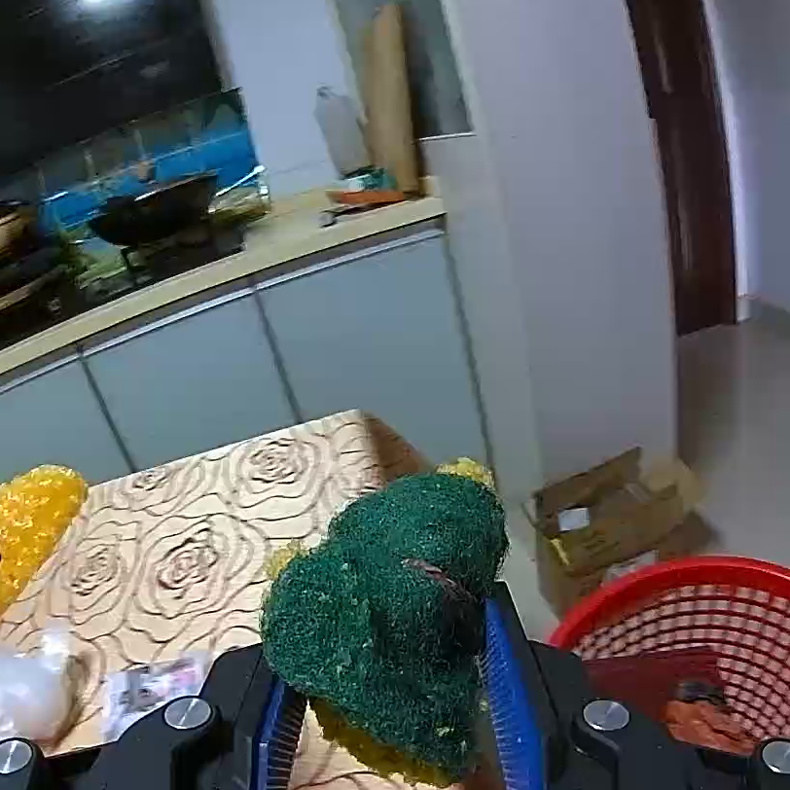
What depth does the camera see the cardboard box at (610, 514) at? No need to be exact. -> 105 cm.
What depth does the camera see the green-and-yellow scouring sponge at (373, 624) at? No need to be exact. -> 9 cm.
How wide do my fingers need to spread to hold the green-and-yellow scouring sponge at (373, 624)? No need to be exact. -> About 4 cm, judging by the image.
